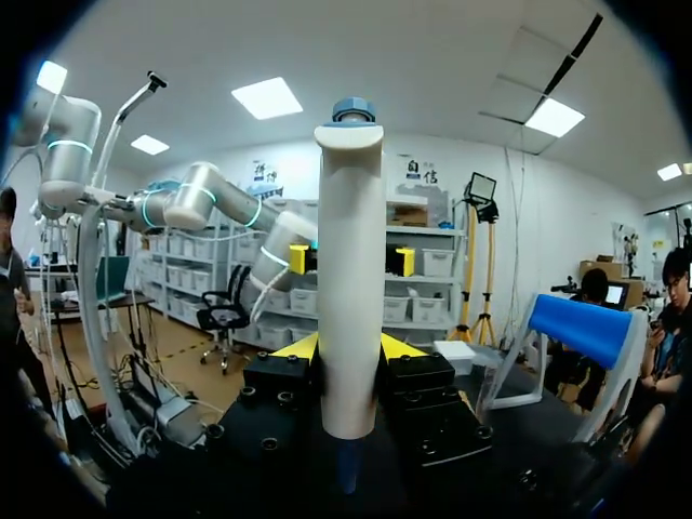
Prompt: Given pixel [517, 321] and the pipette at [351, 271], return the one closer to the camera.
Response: The pipette at [351, 271] is closer.

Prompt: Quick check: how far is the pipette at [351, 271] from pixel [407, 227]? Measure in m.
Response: I'd say 1.90 meters.

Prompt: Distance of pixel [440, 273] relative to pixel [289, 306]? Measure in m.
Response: The distance is about 1.43 meters.

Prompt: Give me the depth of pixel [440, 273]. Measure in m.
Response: Pixel [440, 273] sits about 1.88 meters away.

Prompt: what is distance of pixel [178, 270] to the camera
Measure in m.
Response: Depth: 2.43 meters.

